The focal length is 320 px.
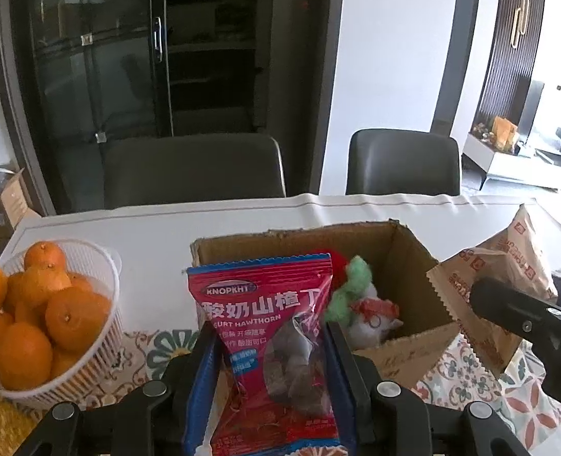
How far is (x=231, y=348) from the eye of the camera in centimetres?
9.9

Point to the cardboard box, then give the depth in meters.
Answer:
[418,272], 0.320 meters

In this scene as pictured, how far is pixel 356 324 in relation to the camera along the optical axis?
0.301 m

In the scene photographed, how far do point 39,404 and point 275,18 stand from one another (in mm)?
1604

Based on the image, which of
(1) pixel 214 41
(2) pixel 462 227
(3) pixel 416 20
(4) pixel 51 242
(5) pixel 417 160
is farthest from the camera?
(1) pixel 214 41

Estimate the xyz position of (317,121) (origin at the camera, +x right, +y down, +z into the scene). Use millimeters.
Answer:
(175, -498, 1414)

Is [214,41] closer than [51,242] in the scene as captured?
No

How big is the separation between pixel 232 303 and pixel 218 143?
53.4cm

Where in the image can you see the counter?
(488, 231)

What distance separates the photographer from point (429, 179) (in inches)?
30.22

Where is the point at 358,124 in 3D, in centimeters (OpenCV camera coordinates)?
(37.8, -50.5, 145.0)

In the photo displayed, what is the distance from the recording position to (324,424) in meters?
0.093

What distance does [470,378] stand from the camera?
13.37 inches

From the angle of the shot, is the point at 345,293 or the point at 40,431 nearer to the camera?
the point at 40,431

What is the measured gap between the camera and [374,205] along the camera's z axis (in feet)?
2.128

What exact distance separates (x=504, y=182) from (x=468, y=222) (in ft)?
7.789

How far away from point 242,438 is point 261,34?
5.216 ft

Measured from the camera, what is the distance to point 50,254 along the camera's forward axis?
1.167 ft

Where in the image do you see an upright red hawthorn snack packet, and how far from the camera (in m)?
(269, 349), 0.099 m

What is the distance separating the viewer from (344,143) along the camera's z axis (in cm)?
150.1
